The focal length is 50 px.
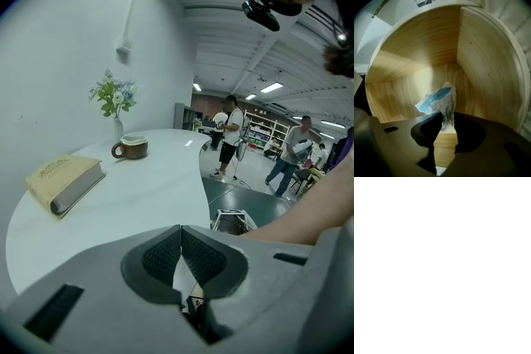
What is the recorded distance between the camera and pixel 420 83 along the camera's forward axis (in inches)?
5.11

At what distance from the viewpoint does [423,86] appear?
5.07 inches

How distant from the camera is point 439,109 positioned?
3.81 inches

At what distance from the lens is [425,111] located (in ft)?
0.36

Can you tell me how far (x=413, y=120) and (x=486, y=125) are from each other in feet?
0.30

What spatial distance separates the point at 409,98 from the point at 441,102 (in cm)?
10.3

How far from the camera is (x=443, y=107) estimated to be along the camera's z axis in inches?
3.77

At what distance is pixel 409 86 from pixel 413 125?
11.6cm

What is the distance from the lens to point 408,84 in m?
0.14

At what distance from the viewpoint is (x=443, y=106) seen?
96mm

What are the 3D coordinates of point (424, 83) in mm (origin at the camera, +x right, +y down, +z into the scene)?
(-46, -13, 128)

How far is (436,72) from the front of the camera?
12.0 cm

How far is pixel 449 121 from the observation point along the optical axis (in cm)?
9.4

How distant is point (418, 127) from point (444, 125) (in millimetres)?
65

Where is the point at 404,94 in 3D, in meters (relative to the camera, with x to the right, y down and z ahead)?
(-0.118, 0.019, 0.143)

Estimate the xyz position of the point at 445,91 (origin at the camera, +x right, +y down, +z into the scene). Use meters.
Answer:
(0.005, 0.005, 0.103)

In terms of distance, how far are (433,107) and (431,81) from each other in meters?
0.06
